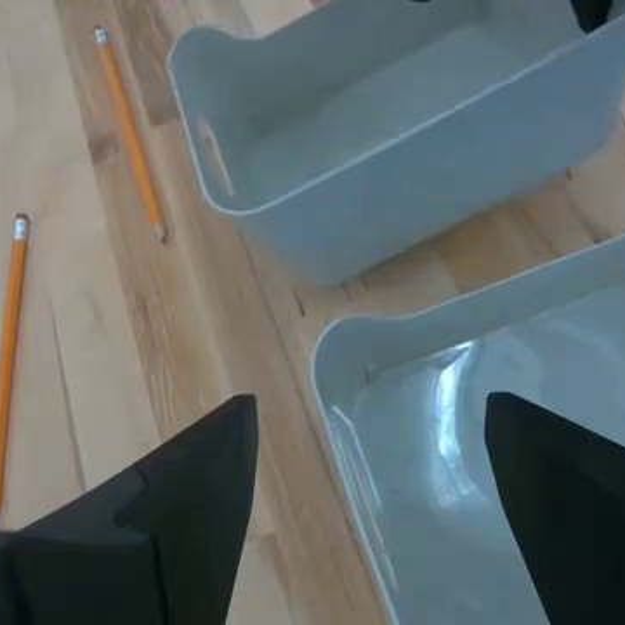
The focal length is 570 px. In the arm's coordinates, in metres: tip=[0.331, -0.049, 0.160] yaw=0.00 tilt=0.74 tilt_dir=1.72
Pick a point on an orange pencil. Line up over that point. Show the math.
Orange pencil: pixel (0, 408)
Going straight down, the gripper lands at: (387, 487)
Error right in the image ≈ -0.210 m
Error up in the image ≈ 0.042 m
Image right, in the arm's axes = (cos(yaw), sin(yaw)) = (cos(0.00), sin(0.00)) = (1.000, 0.000)
Image up, in the arm's axes = (-sin(yaw), cos(yaw)) = (0.000, 1.000)
Move = error right × image right + error up × image up = -0.210 × (1.000, 0.000) + 0.042 × (0.000, 1.000) = (-0.210, 0.042) m
New position = tip + move = (0.331, -0.049) + (-0.210, 0.042) = (0.121, -0.007) m
Distance to move = √((-0.210)² + 0.042²) = 0.214 m
Lined up before moving (within 0.02 m)? 0.214 ≥ 0.02, so no
